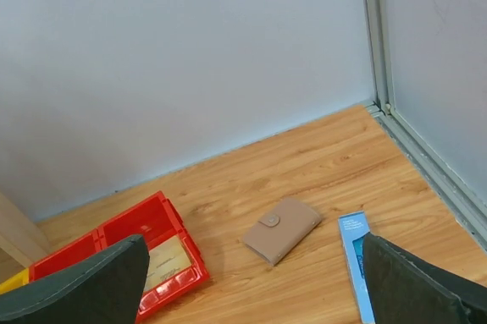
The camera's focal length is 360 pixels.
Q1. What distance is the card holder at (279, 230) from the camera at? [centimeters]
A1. 55.0 centimeters.

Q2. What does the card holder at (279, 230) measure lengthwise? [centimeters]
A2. 11.0 centimeters.

